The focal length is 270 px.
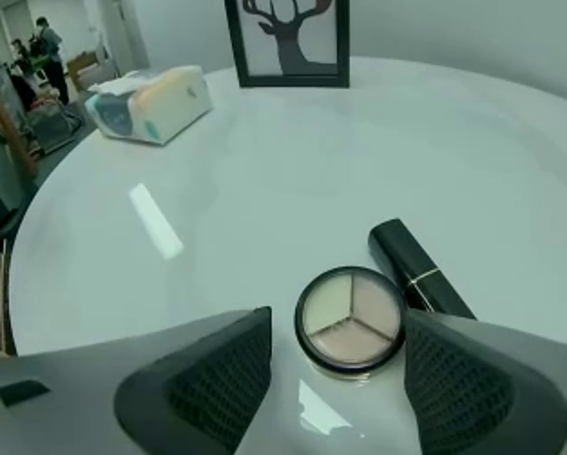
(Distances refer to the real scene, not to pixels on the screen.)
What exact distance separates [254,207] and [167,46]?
1847 mm

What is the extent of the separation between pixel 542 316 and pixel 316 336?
12.1cm

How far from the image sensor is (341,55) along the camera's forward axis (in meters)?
0.28

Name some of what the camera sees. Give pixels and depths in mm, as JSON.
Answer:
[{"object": "tube", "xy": [415, 269], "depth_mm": 119}, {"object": "compact", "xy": [350, 321], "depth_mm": 101}]

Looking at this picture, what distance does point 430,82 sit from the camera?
1.004 ft

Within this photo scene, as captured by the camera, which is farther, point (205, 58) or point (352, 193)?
point (205, 58)

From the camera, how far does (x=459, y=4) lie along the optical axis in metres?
0.29

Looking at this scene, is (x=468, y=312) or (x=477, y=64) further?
(x=477, y=64)

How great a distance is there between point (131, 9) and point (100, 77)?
2611 mm

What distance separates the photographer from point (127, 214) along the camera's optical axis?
208 millimetres

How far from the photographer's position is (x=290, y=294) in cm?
14.4

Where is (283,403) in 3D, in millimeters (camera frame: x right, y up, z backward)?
(-2, -76, -111)

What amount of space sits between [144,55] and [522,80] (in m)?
2.70

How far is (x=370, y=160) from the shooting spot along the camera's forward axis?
20.7 centimetres

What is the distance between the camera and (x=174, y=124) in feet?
0.89

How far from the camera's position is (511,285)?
118 mm

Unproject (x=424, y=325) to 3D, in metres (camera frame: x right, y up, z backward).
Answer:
(0.044, -0.033, -0.079)

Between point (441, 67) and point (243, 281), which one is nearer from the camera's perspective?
point (243, 281)
